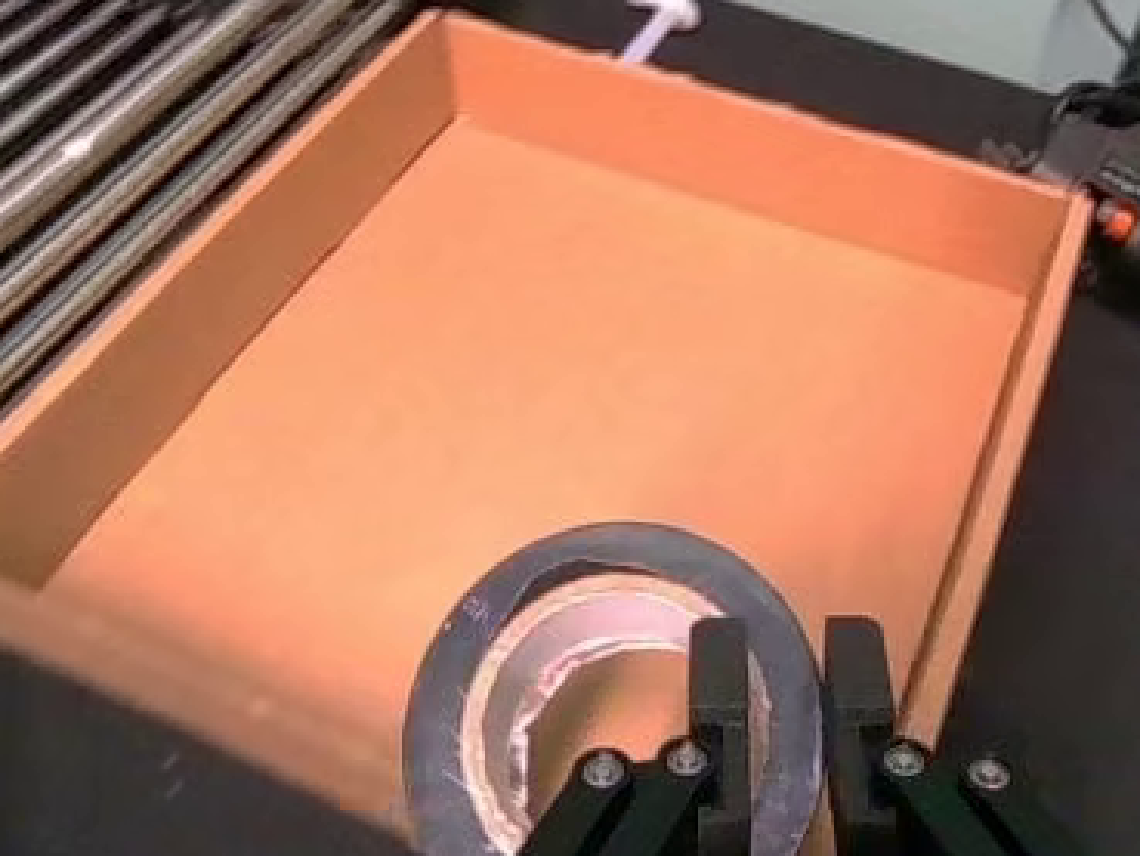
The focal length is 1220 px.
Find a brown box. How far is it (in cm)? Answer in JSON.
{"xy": [539, 288], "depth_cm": 34.0}
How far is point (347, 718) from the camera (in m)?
0.253
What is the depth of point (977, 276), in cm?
34.8
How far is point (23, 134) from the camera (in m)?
0.362
